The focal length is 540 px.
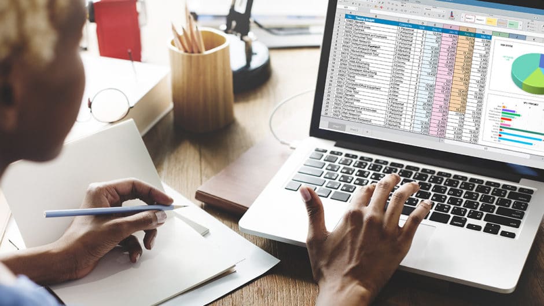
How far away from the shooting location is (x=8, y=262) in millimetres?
731

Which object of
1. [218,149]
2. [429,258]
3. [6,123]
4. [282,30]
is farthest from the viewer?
[282,30]

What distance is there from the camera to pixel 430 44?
0.90m

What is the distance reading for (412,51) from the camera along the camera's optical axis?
0.91 m

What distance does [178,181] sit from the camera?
100cm

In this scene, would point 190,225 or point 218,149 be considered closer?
point 190,225

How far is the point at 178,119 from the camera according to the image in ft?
3.77

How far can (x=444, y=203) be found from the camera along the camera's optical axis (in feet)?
2.77

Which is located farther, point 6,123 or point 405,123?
point 405,123

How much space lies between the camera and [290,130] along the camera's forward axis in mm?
1130

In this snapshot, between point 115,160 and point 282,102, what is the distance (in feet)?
1.45

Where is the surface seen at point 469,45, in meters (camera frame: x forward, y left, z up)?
(0.88, -0.32, 0.18)

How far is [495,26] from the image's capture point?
86 cm

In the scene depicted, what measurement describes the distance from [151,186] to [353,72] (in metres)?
0.39

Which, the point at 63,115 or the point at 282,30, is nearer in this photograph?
the point at 63,115

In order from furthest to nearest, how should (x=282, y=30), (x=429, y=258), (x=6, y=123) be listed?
1. (x=282, y=30)
2. (x=429, y=258)
3. (x=6, y=123)

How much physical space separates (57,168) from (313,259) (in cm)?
41

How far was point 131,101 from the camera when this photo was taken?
1065 millimetres

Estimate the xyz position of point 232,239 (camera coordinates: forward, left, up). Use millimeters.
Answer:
(843, 61, -136)

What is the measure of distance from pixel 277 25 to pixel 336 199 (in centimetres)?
82

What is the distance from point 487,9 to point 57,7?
67 cm

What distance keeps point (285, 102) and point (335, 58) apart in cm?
33

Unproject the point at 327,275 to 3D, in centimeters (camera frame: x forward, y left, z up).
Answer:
(74, -8, -17)
